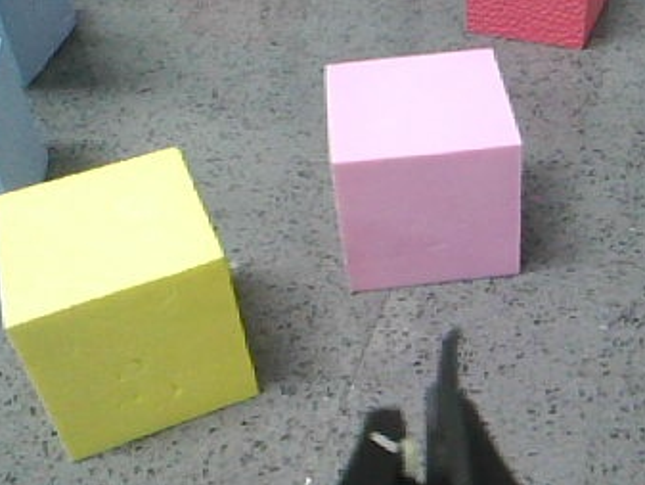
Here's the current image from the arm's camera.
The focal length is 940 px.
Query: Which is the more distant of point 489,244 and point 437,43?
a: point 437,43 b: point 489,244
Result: a
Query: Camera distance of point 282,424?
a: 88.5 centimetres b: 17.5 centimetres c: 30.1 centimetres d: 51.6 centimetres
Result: c
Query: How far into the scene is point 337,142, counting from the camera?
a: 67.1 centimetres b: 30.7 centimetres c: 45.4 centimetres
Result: b
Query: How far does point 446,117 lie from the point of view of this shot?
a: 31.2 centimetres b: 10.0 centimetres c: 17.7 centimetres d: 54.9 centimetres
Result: a
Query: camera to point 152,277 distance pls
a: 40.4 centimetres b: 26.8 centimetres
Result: b
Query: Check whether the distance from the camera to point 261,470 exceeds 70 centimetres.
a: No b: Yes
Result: a
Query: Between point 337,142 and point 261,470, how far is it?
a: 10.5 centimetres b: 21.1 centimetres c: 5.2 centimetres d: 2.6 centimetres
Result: a
